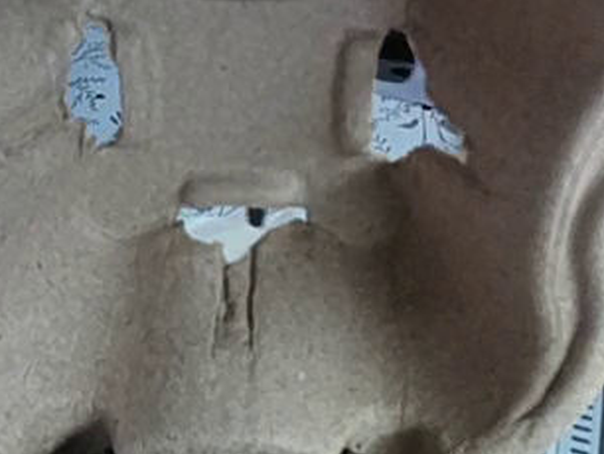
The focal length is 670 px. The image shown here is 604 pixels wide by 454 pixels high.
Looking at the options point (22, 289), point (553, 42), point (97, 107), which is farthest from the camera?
point (97, 107)

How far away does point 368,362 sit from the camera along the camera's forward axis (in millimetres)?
100

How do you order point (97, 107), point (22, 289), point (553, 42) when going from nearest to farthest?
point (553, 42)
point (22, 289)
point (97, 107)

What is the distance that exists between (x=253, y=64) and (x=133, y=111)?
20 mm

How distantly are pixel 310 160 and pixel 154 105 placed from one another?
0.085 feet

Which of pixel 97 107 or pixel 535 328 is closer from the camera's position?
pixel 535 328

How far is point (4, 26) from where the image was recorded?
0.08 meters

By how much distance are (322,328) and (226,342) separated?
0.58 inches

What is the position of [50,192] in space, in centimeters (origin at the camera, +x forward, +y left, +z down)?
(9.6, 3.8, -0.5)

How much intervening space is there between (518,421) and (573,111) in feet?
0.14

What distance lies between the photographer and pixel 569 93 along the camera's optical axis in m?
0.07

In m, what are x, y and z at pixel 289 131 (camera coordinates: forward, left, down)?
(0.103, 0.002, -0.015)

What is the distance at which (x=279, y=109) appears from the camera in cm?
10.1

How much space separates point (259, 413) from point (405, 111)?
0.64 meters

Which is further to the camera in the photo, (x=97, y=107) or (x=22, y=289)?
(x=97, y=107)

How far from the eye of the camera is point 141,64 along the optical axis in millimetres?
96

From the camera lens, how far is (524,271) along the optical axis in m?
0.08

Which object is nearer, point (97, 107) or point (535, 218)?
point (535, 218)

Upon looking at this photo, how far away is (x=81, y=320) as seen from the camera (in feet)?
0.32

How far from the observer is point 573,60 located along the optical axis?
0.07 m

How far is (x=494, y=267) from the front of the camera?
0.09 meters

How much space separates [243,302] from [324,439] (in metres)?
0.02

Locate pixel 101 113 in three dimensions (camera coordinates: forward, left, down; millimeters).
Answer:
(536, 166, -93)
